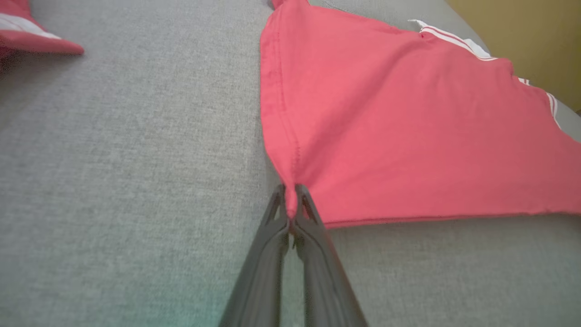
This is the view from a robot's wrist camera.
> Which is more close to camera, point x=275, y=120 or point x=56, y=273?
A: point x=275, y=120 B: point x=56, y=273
B
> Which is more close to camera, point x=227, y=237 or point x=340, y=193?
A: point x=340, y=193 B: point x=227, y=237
B
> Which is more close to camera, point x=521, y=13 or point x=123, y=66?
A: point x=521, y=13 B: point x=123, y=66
B
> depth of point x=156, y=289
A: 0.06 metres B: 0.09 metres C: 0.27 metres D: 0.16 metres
B
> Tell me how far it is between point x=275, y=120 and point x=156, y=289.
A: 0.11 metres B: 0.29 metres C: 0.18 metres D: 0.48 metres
A
